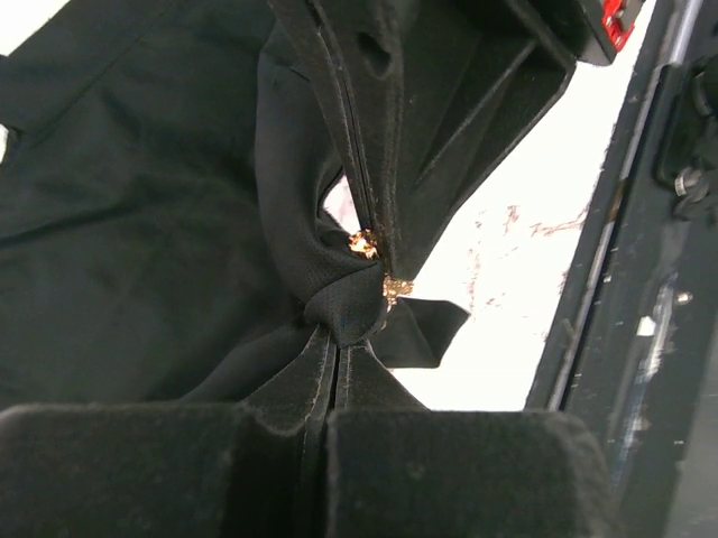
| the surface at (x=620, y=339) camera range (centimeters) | 35.2 |
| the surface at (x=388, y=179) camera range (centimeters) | 11.4 |
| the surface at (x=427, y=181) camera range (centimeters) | 12.6 |
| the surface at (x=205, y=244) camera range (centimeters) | 26.1 |
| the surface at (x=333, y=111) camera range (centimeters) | 11.3 |
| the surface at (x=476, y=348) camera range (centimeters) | 31.3 |
